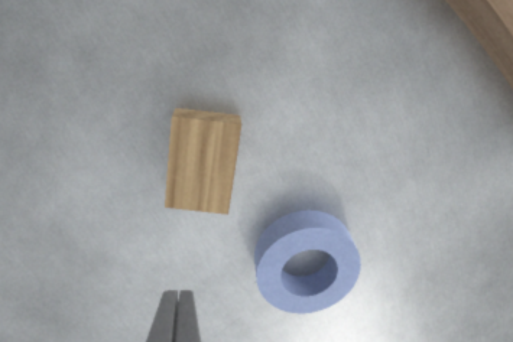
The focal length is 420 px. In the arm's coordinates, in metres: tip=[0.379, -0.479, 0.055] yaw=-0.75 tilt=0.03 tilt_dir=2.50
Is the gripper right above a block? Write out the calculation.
Block: at (201, 160)
Where the gripper would land: (198, 163)
Error right in the picture ≈ 0.001 m
Error up in the picture ≈ 0.001 m
Picture right, in the arm's axes = (cos(yaw), sin(yaw)) = (cos(-0.75), sin(-0.75)) = (0.732, -0.682)
Picture up, in the arm's axes = (-sin(yaw), cos(yaw)) = (0.682, 0.732)
Move = error right × picture right + error up × picture up = 0.001 × (0.732, -0.682) + 0.001 × (0.682, 0.732) = (0.001, 0.000) m
Goal = tip + move = (0.379, -0.479) + (0.001, 0.000) = (0.380, -0.479) m
Distance to move = √(0.001² + 0.000²) = 0.001 m
Lined up (within 0.02 m)? 0.001 < 0.02, so yes
